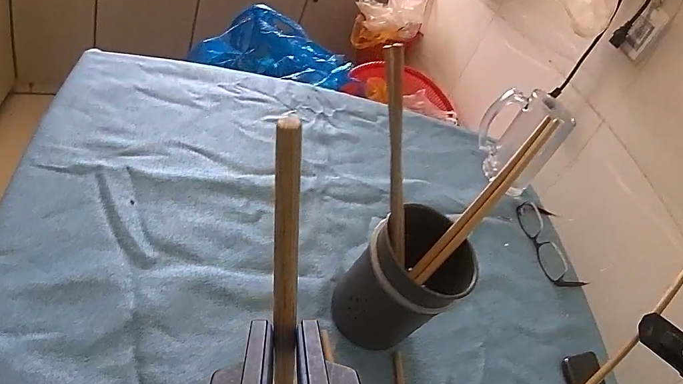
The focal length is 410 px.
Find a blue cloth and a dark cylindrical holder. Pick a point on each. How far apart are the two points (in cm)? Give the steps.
Blue cloth: at (123, 277), depth ≈ 29.9 cm
Dark cylindrical holder: at (379, 304), depth ≈ 28.0 cm
Difference in the image plane ≈ 19.2 cm
Depth difference = 29.9 - 28.0 = 1.9 cm
Straight-line distance = √(difference in the image plane² + depth difference²) = √(19.2² + 1.9²) = 19.3 cm
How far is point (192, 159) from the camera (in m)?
0.401
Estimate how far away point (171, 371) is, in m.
0.266
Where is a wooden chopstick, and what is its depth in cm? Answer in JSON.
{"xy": [549, 126], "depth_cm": 25.7}
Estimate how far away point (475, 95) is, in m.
0.921
